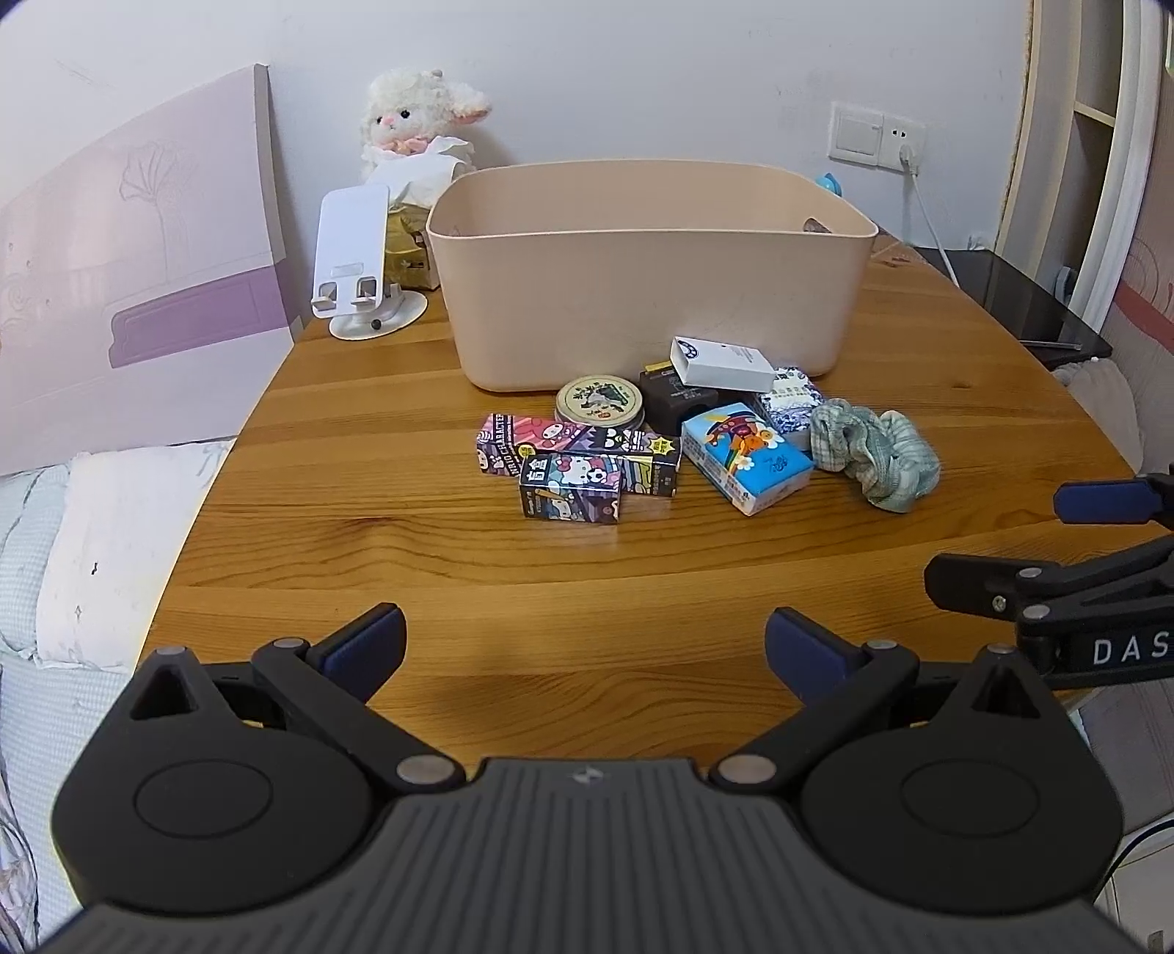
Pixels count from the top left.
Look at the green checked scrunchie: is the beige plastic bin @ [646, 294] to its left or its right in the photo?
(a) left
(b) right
a
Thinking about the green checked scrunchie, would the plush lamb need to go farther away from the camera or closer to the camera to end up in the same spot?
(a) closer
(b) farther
a
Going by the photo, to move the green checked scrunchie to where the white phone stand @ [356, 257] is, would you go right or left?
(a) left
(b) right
a
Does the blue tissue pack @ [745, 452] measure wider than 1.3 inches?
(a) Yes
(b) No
a
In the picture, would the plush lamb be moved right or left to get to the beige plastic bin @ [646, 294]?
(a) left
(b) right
b
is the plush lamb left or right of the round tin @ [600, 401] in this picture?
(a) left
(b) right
a
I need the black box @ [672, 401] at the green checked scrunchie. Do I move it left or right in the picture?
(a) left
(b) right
b
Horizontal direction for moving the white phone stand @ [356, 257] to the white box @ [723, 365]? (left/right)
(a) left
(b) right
b
